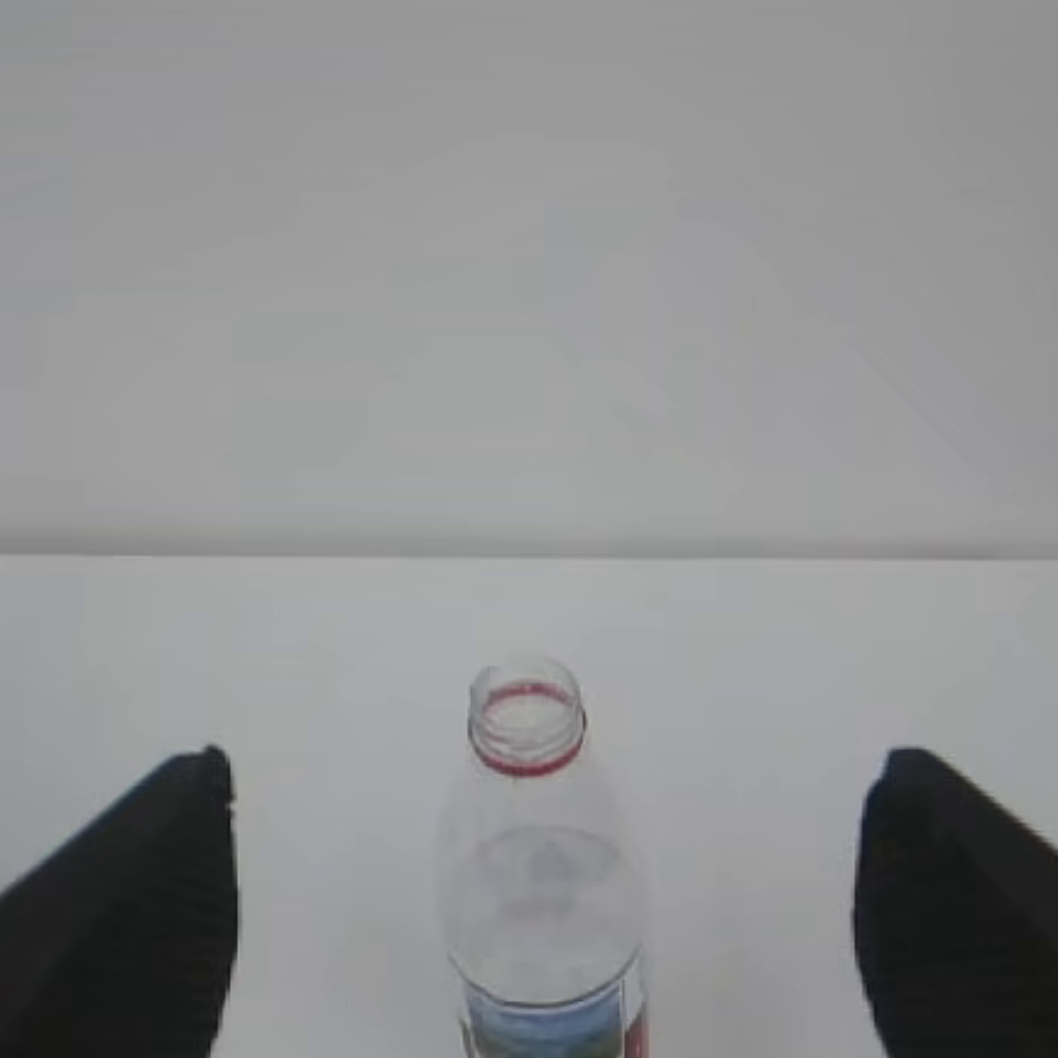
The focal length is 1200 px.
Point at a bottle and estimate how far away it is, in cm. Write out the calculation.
Pixel: (544, 983)
Opposite edges: (445, 911), (644, 905)
Apparent size = sqrt((644 - 445)^2 + (911 - 905)^2) = 199 px
Real size ≈ 5.8 cm
Distance = focal length * real size / apparent size = 1200 * 5.8 / 199 = 35.0 cm
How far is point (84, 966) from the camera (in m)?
0.084
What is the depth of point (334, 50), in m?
0.520
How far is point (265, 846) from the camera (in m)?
0.526
